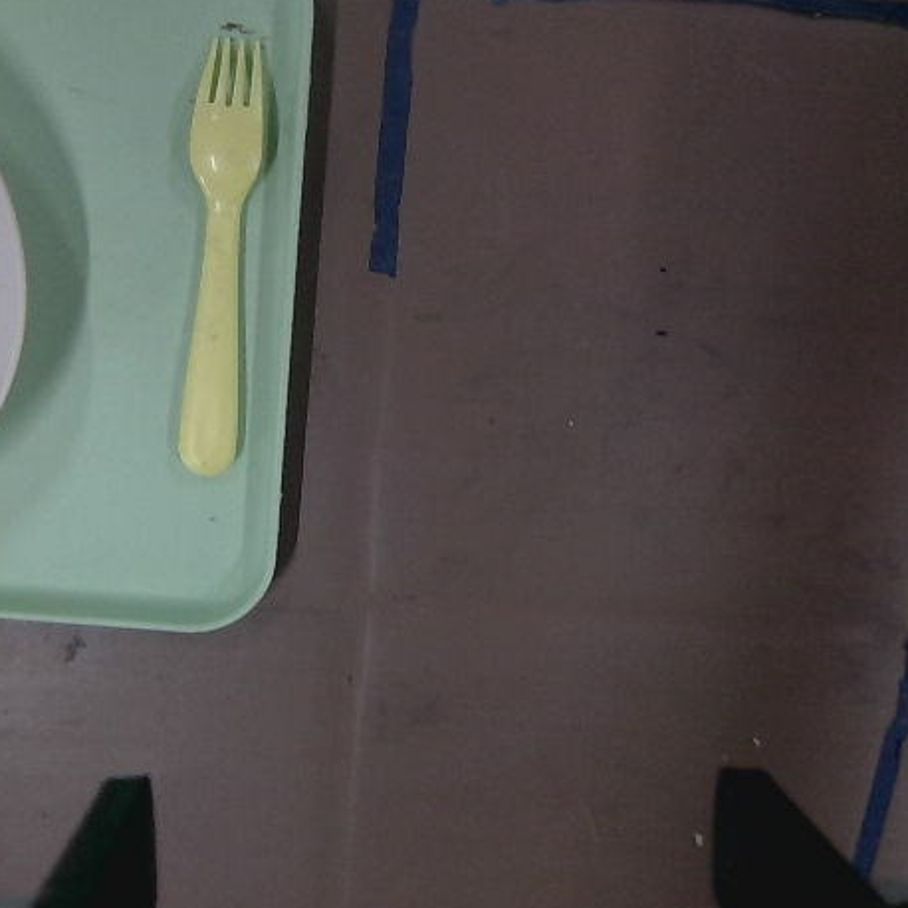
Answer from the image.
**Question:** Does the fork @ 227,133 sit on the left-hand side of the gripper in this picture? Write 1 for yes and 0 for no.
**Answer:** 1

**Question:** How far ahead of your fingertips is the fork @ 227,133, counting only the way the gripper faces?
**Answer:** 197 mm

